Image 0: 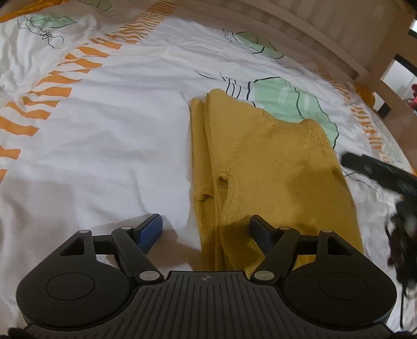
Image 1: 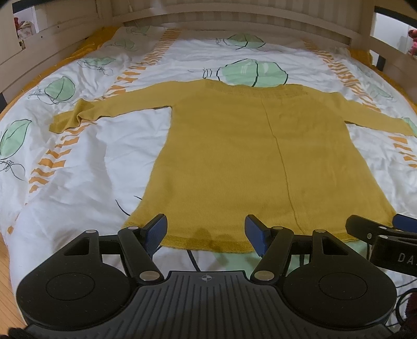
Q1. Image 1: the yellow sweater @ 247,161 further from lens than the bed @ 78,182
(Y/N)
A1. Y

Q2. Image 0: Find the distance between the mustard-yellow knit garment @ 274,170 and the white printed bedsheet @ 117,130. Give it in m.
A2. I get 0.167 metres.

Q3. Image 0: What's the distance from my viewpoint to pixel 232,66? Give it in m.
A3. It's 0.387 metres away.

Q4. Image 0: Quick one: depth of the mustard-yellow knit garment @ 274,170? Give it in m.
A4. Its depth is about 0.192 metres.

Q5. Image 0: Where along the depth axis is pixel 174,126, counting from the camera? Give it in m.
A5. The camera is 0.212 metres from pixel 174,126.

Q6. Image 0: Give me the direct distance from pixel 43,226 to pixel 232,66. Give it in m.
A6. Straight line: 0.440 metres.

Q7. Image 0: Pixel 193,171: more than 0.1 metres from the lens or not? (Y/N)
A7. Y

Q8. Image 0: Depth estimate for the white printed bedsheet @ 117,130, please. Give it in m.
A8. It's about 0.183 metres away.

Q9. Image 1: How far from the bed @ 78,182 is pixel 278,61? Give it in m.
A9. That's roughly 0.789 metres.

